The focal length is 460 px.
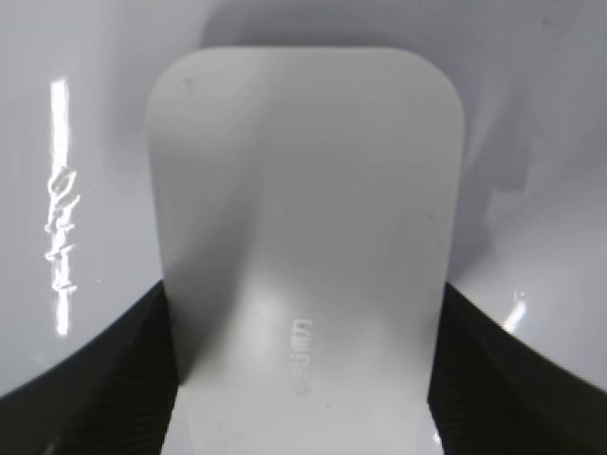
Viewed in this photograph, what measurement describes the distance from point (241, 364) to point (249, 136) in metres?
0.05

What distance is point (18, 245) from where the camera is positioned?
0.16 m

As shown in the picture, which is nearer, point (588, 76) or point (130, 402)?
point (130, 402)

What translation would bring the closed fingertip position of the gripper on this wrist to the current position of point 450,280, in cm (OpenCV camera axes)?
(4.6, -0.4, 2.5)

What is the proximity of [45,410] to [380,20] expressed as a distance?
0.343 ft

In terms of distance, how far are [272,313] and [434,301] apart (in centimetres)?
3.6

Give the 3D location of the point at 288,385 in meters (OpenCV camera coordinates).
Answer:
(-0.004, 0.042, 0.112)

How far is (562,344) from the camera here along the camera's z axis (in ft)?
0.50

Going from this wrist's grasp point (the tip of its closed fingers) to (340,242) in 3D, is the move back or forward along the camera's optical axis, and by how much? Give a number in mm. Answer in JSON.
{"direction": "back", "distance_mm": 22}

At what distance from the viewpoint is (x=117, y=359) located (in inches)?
3.20

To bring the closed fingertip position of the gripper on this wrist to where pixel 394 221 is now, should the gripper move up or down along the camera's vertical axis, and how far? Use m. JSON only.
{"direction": "up", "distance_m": 0.023}

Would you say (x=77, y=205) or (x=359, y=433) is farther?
(x=77, y=205)

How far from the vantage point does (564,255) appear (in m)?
0.14

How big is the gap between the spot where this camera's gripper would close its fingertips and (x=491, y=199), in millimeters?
62

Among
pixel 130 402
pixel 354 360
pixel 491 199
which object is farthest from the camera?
pixel 491 199

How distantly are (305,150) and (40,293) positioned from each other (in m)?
0.13

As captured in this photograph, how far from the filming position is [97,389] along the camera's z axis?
0.239ft

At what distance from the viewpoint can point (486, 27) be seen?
112 mm

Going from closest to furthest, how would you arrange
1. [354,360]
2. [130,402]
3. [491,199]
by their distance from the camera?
[130,402] → [354,360] → [491,199]

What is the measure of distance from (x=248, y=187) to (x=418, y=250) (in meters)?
0.04

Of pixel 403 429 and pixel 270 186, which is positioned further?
pixel 403 429

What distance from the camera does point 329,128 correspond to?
9.1 cm

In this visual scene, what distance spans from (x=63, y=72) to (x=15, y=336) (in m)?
0.11

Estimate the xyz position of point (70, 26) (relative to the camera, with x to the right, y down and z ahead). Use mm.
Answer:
(-62, -48, 123)

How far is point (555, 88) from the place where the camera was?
117 mm

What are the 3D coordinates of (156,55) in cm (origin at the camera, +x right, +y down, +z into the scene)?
(-4.0, -4.1, 12.4)

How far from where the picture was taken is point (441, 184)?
0.09m
